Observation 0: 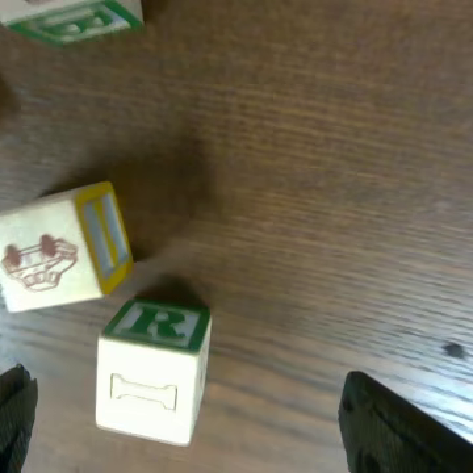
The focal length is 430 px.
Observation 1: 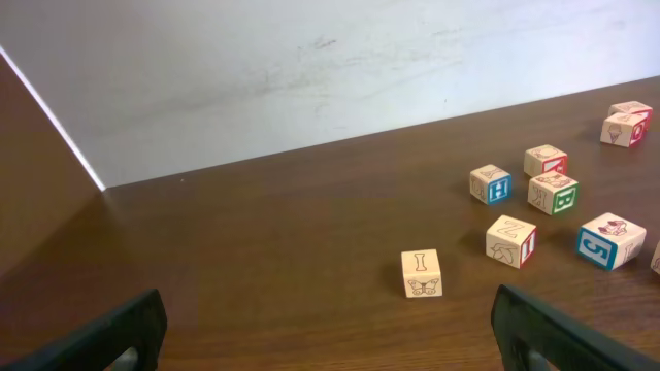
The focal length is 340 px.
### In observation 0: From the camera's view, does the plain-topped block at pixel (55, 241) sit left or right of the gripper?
left

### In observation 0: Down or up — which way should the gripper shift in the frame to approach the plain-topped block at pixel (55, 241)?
up

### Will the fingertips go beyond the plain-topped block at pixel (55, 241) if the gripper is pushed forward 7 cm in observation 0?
yes

